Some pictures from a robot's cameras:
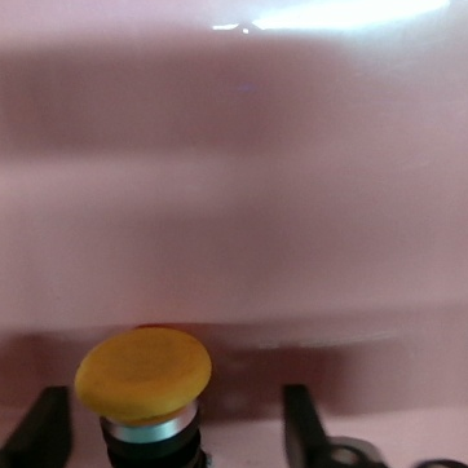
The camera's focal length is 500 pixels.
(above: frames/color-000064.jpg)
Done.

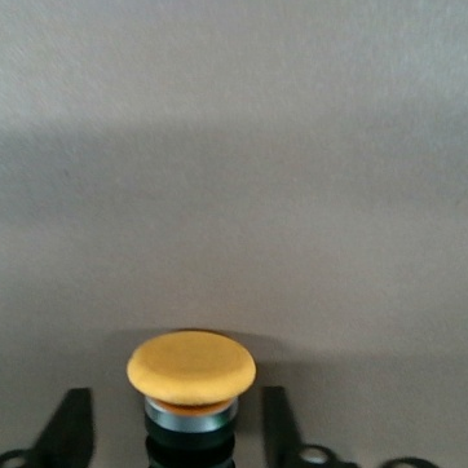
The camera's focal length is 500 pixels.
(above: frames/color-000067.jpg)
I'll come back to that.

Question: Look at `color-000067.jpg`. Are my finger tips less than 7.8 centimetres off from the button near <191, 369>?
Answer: yes

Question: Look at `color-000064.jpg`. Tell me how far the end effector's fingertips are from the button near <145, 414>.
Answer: 3.1 centimetres

